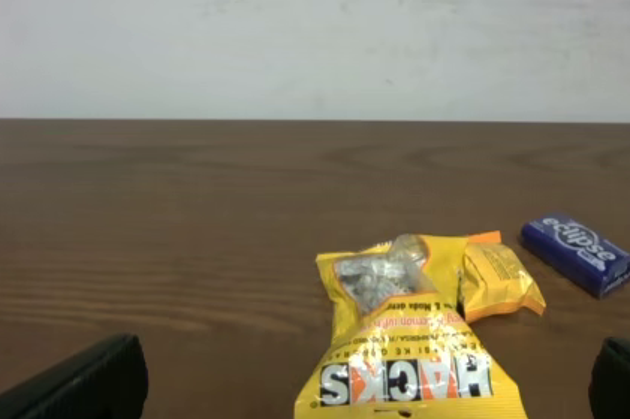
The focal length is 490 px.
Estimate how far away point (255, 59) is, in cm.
58.1
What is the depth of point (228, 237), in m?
0.406
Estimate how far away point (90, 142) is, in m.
0.563
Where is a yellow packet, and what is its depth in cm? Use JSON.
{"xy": [499, 286], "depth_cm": 31.7}
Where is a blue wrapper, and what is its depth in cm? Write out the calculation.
Pixel: (561, 241)
Opposite edges: (563, 274), (590, 231)
Apparent span = √((590 - 563)² + (274 - 231)²) = 51 px
True span ≈ 3.9 cm
Distance = focal length · true span / apparent span = 490 · 3.9 / 51 = 37.5 cm
